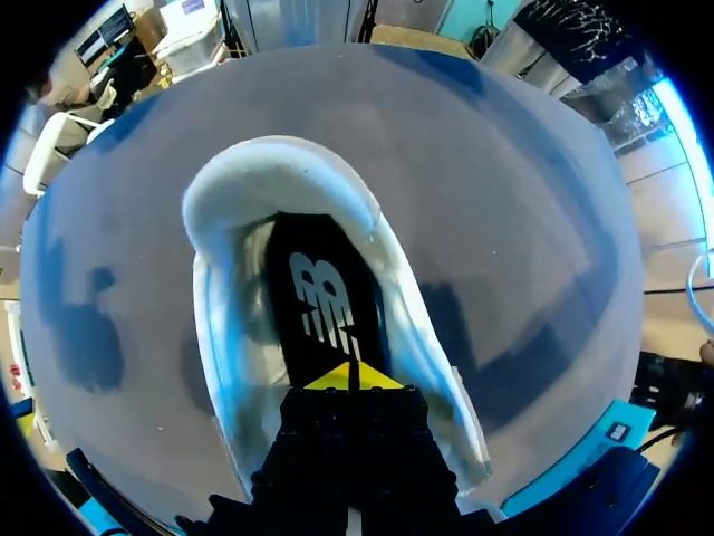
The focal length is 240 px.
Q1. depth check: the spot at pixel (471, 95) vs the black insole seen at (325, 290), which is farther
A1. spot at pixel (471, 95)

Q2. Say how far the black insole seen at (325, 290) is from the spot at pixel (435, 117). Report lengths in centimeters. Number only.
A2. 20.1

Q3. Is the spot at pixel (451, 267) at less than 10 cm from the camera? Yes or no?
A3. No.

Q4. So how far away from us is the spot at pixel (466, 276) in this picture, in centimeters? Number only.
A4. 17.3

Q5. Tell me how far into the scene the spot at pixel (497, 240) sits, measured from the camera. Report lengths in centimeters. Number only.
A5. 18.0

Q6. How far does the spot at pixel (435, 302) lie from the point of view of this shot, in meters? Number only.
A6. 0.169

